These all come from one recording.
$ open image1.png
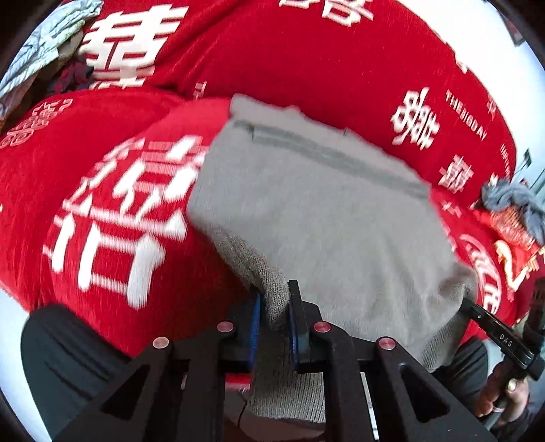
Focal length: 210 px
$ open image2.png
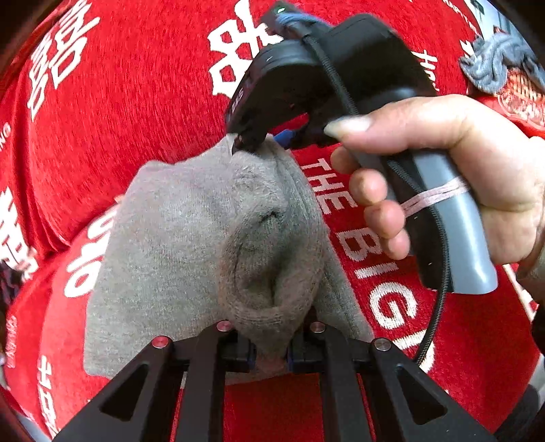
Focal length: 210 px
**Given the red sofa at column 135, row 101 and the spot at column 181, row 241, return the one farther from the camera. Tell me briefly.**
I think the red sofa at column 135, row 101.

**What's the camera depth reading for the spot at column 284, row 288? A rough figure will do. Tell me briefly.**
Roughly 3 inches from the viewpoint.

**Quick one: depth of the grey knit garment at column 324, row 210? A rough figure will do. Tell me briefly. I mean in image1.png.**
About 8 inches from the camera.

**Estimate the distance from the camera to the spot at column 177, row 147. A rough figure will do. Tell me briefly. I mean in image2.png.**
Maybe 11 inches.

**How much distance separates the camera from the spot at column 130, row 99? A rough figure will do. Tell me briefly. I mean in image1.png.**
About 11 inches from the camera.

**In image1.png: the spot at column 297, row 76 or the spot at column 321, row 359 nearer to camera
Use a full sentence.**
It looks like the spot at column 321, row 359 is nearer.

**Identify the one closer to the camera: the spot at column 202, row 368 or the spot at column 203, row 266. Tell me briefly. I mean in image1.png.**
The nearer one is the spot at column 202, row 368.

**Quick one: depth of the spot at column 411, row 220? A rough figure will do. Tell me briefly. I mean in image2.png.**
About 3 inches.

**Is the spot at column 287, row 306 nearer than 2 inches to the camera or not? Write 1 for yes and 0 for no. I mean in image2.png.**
0

